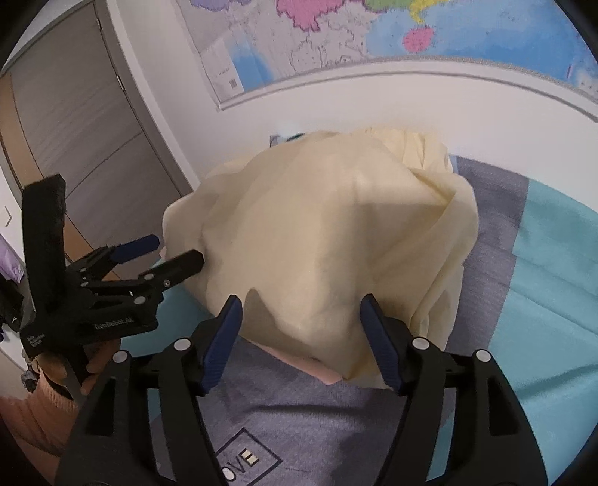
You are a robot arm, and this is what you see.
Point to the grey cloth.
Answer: (299,419)
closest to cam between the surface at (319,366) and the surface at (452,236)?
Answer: the surface at (452,236)
